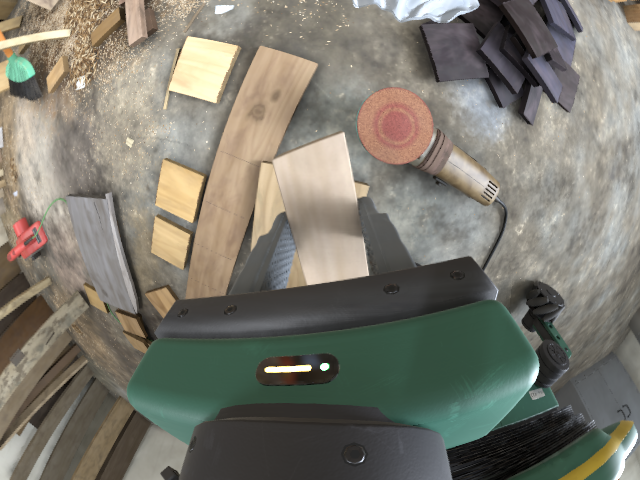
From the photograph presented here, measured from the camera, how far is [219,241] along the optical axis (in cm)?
45.8

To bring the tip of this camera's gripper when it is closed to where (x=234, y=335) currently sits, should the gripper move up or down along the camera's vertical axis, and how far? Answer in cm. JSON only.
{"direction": "down", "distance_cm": 4.3}

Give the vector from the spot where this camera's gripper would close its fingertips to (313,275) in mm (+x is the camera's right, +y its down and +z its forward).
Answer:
(-10, 43, 2)

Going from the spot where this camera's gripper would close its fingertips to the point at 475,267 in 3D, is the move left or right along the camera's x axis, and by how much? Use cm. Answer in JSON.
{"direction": "right", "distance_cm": 4.3}

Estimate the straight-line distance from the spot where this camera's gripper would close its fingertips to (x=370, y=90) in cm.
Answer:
27.8

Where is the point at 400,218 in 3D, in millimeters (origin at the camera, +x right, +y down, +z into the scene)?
(148, -40, 436)

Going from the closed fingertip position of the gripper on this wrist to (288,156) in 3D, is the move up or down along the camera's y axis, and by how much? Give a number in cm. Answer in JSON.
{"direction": "up", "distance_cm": 3.6}

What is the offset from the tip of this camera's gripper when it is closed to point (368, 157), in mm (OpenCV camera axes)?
(76, -121, 203)

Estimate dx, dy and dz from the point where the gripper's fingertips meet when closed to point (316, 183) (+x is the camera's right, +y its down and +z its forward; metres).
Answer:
(-0.007, -0.020, -0.031)

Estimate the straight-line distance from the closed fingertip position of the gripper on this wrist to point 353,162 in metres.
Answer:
0.242

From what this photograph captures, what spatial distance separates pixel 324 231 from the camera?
17.0 centimetres

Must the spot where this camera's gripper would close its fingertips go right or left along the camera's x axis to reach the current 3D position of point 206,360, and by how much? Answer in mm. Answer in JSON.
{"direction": "left", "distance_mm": 35}

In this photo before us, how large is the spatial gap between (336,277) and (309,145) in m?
0.099

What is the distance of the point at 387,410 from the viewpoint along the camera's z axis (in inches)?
1.46

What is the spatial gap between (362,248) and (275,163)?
3.31 inches

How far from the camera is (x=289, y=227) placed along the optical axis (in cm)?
17.1

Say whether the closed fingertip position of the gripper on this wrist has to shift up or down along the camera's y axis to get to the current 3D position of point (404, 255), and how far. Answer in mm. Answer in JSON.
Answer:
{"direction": "down", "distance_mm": 22}

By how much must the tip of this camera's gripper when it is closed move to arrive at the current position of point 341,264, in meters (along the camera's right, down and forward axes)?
(0.011, 0.034, -0.003)

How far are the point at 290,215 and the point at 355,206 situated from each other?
44 millimetres

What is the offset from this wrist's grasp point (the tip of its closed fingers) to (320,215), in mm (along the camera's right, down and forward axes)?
(-4, 0, -21)
